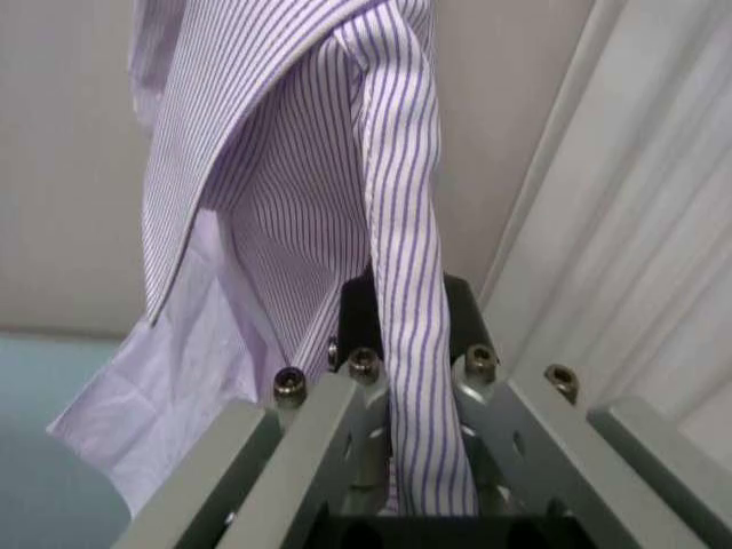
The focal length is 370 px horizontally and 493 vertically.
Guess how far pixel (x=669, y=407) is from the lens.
about 389 millimetres
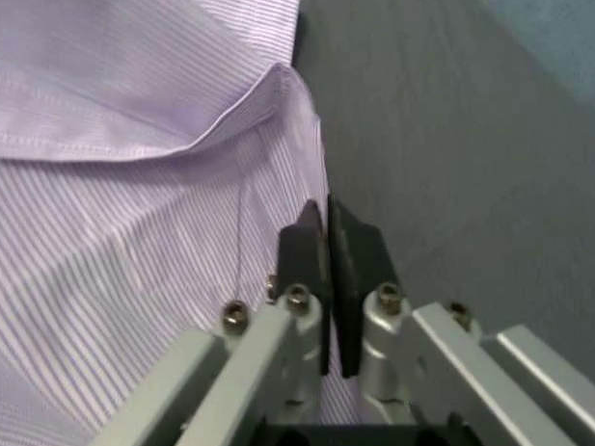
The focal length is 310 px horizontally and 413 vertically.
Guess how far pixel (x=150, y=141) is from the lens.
about 185 millimetres
